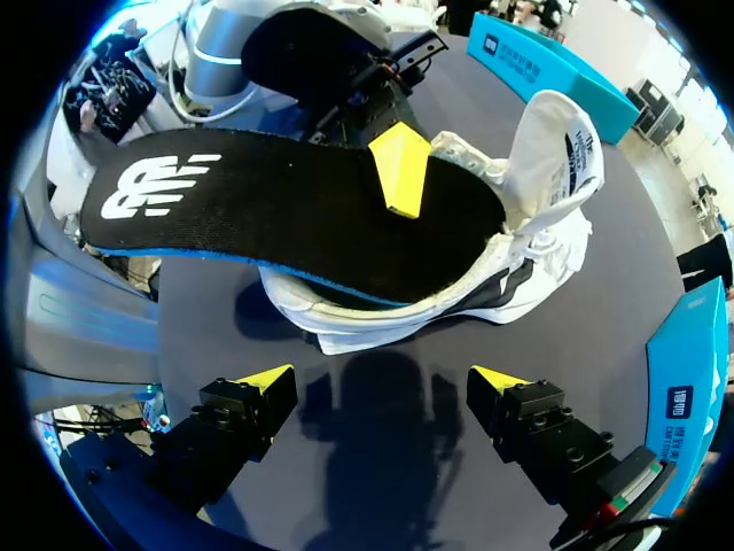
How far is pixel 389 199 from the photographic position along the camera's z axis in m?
0.10

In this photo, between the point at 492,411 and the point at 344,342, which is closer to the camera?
the point at 492,411

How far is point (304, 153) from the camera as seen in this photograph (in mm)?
81

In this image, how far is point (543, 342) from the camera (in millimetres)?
194

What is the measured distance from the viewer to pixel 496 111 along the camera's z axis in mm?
297

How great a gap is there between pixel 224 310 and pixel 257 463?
6.20 inches

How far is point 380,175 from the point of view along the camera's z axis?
0.10 metres

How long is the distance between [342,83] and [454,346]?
21.6cm

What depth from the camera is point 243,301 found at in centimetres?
20.6

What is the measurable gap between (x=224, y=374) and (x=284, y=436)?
83 mm

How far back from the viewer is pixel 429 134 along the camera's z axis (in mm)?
269

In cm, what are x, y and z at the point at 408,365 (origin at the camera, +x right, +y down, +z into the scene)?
(2.1, 6.9, 19.1)

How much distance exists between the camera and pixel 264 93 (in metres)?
0.32

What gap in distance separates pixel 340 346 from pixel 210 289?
0.517 feet

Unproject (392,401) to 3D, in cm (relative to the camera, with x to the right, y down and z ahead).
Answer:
(0.8, 9.8, 18.2)

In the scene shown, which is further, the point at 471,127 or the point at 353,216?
the point at 471,127

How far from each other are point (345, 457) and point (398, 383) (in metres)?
0.08

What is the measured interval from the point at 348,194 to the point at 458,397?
0.18 metres

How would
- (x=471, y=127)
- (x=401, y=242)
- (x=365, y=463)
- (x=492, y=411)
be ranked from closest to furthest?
(x=492, y=411), (x=401, y=242), (x=365, y=463), (x=471, y=127)

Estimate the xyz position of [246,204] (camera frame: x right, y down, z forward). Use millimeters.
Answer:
(-44, -25, 66)

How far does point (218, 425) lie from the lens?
0.05 meters

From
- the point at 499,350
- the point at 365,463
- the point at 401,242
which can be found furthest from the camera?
the point at 499,350

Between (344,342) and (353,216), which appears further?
(344,342)
